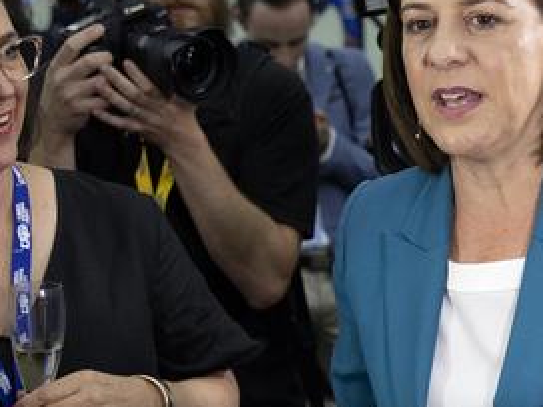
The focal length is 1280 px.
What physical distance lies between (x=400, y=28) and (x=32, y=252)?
22.5 inches

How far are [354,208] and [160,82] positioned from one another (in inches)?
17.1

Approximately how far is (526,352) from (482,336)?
0.31 feet

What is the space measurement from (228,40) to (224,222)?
295mm

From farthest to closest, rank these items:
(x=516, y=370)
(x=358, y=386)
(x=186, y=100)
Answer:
(x=186, y=100) → (x=358, y=386) → (x=516, y=370)

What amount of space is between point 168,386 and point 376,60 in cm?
466

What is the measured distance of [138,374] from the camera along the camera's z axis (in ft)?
5.44

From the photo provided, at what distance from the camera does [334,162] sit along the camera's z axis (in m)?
4.15

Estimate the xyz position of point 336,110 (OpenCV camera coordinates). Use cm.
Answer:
(23, -33, 462)

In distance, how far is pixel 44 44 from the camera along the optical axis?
2275mm

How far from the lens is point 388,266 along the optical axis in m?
1.64

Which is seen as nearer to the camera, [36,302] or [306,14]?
[36,302]

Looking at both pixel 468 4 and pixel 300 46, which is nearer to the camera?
pixel 468 4

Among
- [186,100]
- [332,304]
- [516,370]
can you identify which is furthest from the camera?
[332,304]

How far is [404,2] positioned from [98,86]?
2.00 feet

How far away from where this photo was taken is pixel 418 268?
1.60m

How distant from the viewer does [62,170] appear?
181 centimetres

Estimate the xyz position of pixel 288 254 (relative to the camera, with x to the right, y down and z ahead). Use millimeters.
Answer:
(29, 88, 2204)

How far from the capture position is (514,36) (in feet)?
5.02

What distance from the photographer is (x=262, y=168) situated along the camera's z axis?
2.25 metres

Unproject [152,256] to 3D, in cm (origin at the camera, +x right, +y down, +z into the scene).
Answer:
(-16, 7, 173)

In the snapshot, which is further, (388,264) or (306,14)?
(306,14)

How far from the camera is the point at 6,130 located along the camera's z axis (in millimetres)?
1646
